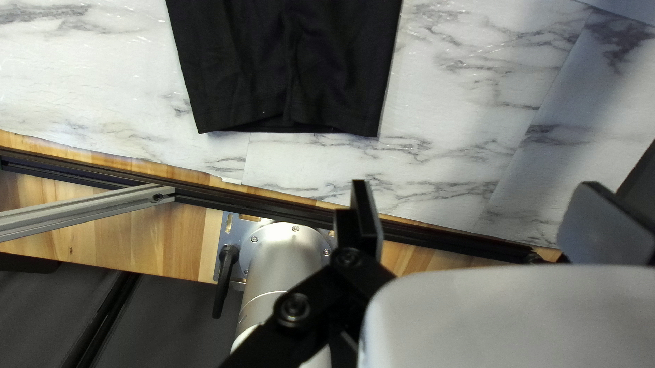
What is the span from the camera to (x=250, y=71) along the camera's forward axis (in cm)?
36.8

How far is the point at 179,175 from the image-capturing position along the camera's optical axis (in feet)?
1.42

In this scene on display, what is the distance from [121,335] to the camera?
0.80 metres

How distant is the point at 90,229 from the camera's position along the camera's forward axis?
1.530 feet

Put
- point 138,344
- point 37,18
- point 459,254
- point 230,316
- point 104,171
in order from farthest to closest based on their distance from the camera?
point 230,316
point 138,344
point 459,254
point 104,171
point 37,18

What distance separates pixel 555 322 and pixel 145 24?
39.7cm

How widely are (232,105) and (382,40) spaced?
168 millimetres

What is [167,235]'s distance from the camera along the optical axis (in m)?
0.47

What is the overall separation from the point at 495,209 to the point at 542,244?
99 mm

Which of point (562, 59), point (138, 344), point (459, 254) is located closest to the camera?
point (562, 59)

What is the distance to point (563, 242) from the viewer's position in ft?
0.49

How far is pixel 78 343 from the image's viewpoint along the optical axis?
29.60 inches

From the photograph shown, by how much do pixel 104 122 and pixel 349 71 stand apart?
27.2 cm

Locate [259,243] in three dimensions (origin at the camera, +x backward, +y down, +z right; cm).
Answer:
(-46.0, 7.4, -7.4)

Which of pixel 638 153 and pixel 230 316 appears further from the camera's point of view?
pixel 230 316

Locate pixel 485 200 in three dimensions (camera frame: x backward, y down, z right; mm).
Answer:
(-457, 18, 214)

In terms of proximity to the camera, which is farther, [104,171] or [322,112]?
[104,171]

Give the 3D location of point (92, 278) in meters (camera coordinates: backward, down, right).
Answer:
(-0.891, 0.230, -0.556)

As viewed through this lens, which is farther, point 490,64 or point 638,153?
point 638,153

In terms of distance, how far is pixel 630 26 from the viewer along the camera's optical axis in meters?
0.36

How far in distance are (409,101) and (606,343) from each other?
35.6 centimetres

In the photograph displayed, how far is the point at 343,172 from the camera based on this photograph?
43.2cm

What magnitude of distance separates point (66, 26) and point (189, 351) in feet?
2.25
